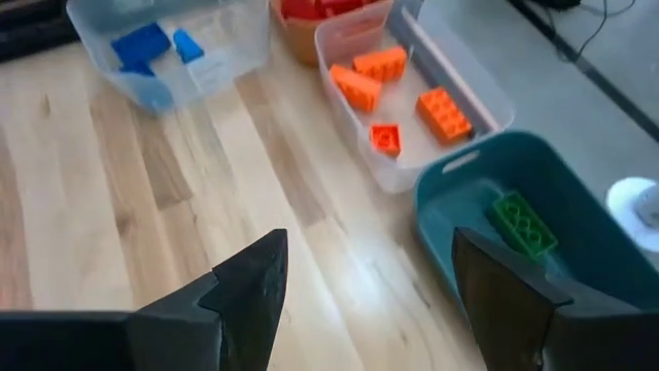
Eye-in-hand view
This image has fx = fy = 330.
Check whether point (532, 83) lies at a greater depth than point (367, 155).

Yep

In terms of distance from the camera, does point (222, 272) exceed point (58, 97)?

Nope

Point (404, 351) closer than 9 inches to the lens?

Nope

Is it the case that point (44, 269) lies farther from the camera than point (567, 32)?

Nope

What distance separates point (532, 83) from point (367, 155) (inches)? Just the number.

60.4

